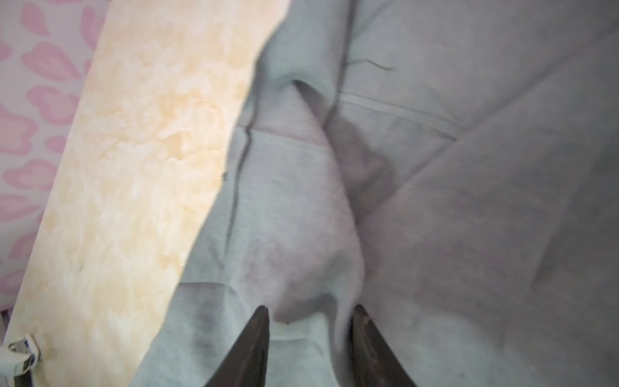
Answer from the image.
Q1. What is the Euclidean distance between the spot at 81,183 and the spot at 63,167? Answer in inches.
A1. 3.0 in

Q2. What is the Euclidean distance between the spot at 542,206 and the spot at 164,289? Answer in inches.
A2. 11.5 in

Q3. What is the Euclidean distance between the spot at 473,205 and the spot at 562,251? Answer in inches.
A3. 1.5 in

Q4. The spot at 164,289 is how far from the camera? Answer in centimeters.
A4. 21.7 cm

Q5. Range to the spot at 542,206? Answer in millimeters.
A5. 103 mm

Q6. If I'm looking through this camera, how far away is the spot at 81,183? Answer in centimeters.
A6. 31.8 cm

